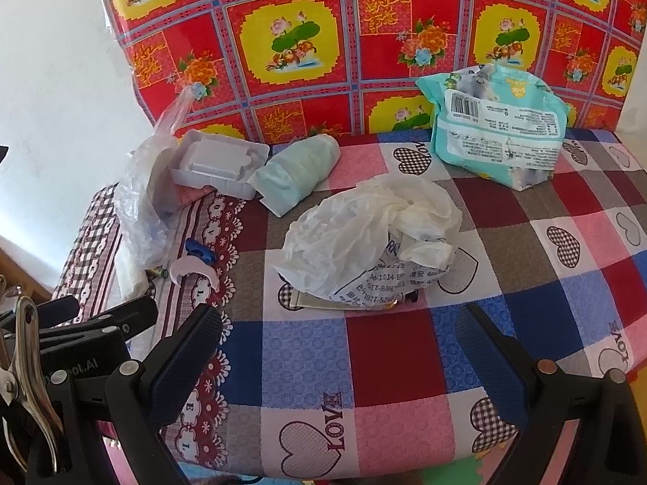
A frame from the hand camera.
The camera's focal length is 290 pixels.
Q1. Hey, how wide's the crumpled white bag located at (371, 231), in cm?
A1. 10.5 centimetres.

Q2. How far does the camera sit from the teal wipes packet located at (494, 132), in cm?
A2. 30.1 centimetres.

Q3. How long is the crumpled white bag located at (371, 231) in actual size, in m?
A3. 0.159 metres.

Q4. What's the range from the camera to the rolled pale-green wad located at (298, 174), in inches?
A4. 12.7 inches.

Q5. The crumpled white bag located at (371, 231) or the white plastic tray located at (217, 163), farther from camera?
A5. The white plastic tray.

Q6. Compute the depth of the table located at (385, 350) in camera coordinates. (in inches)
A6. 8.6 inches.

